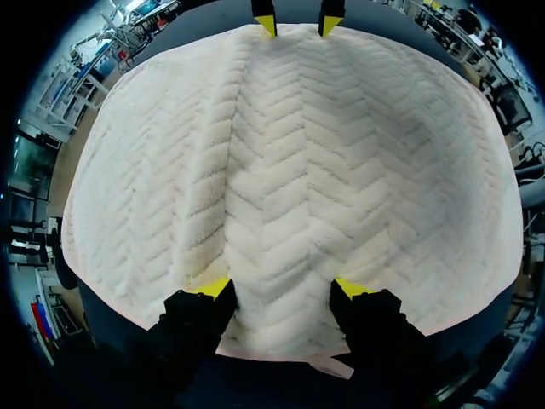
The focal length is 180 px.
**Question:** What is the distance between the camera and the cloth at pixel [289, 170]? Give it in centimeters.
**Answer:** 10.2 cm

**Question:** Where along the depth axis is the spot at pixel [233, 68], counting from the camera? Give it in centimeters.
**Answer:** 11.5 cm

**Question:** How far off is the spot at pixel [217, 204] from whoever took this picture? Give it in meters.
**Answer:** 0.100 m

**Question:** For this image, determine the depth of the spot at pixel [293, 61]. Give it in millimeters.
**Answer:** 116 mm

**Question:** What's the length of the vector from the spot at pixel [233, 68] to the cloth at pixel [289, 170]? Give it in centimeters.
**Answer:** 11.0 cm

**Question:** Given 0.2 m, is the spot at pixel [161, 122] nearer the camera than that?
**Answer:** Yes

